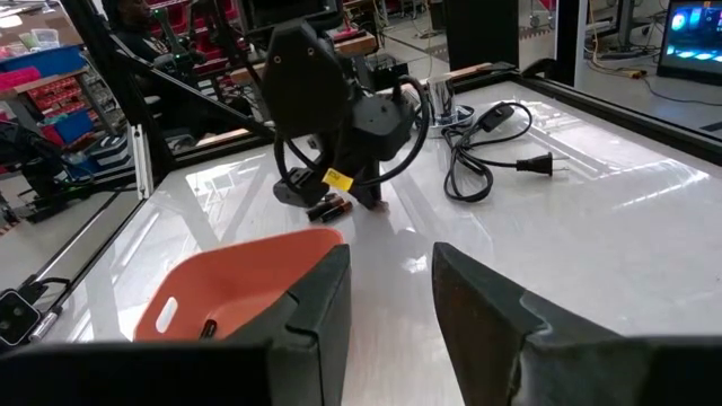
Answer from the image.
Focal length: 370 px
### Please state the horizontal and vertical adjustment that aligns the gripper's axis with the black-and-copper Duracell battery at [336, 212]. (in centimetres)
3.8 centimetres to the left, then 10.7 centimetres down

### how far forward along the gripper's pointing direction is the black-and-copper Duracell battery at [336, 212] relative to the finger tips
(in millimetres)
307 millimetres

